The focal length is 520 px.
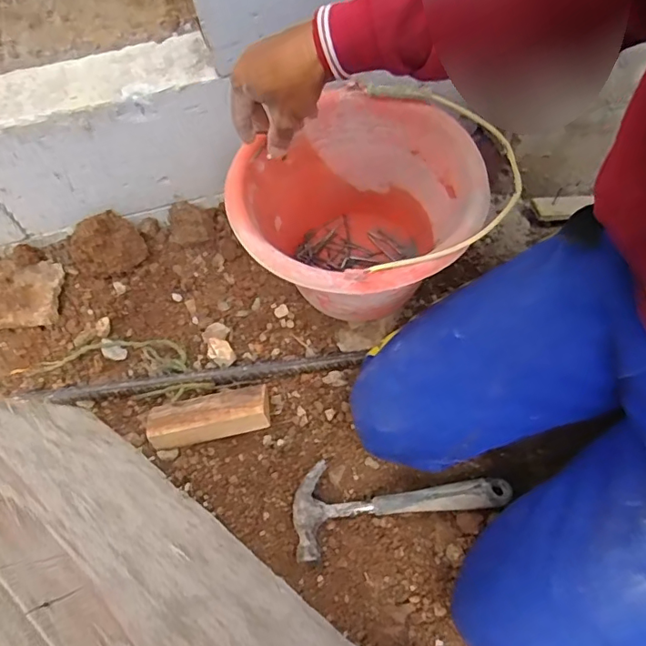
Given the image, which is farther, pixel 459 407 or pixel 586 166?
pixel 586 166

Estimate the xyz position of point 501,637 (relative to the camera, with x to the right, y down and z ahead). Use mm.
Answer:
(156, 274, 455)

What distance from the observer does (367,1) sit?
0.422 metres

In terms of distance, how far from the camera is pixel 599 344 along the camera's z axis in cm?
47.2

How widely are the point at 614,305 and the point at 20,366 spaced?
74.8 cm

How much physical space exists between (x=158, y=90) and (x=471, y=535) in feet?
2.146

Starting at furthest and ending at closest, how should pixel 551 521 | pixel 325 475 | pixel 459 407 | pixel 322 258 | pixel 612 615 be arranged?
pixel 322 258, pixel 325 475, pixel 459 407, pixel 551 521, pixel 612 615

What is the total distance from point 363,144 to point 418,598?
0.562 m

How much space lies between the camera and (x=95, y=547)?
1.357ft

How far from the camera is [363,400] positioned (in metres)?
0.580

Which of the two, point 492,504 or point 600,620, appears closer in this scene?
point 600,620

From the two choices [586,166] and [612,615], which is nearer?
[612,615]

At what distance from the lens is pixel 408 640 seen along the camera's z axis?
0.551 metres

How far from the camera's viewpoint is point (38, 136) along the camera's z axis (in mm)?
626

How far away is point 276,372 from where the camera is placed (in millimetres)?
710

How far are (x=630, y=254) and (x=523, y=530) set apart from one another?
0.279 metres

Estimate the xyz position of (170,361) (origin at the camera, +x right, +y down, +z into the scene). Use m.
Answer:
(-0.212, 0.054, 0.725)

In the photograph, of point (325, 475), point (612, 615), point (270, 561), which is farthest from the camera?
point (325, 475)

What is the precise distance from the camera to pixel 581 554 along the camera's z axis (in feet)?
1.462

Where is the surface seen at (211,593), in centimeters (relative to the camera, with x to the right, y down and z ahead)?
(-9.8, 23.8, 45.9)

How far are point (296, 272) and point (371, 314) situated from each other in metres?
0.204

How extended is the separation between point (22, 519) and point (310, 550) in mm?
303

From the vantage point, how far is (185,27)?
4.363 ft
